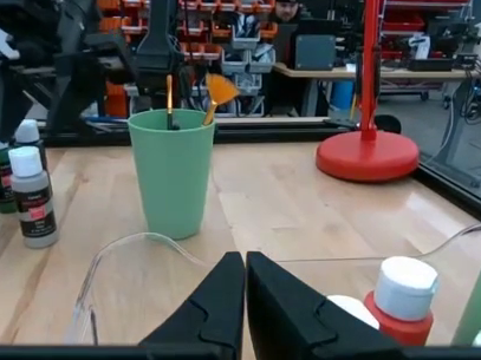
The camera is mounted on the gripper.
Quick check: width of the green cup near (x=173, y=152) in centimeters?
7.0
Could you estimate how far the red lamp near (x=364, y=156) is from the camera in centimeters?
54.9
